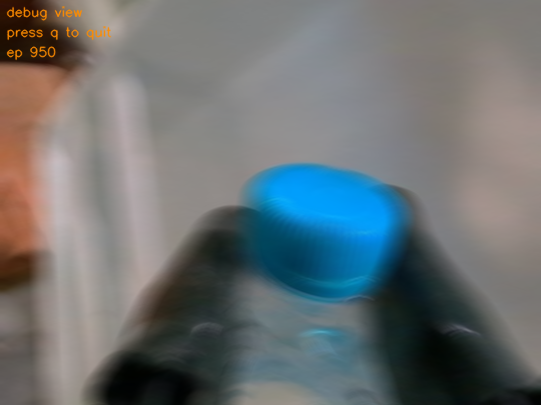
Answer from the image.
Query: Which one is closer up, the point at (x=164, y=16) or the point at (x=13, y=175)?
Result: The point at (x=164, y=16)
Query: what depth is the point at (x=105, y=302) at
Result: 0.201 m
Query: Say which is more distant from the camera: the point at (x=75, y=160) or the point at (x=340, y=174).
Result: The point at (x=75, y=160)
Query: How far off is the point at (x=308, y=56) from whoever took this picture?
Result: 0.223 m
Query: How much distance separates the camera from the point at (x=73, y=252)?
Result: 0.213 m
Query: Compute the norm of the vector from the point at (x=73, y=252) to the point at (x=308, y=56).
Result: 0.194 m
